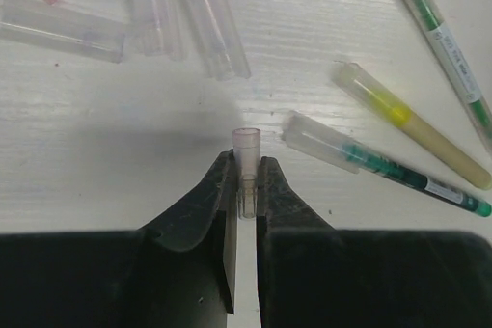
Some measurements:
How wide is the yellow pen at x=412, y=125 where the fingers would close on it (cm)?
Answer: roughly 1.1 centimeters
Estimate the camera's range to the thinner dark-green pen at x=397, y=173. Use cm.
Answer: roughly 19.0 centimeters
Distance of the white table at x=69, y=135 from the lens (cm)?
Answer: roughly 14.5 centimeters
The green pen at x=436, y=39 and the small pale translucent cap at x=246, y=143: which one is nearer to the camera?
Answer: the small pale translucent cap
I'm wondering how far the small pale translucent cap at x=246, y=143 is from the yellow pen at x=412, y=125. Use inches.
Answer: roughly 3.4 inches
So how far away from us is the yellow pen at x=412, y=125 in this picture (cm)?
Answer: roughly 18.3 centimeters
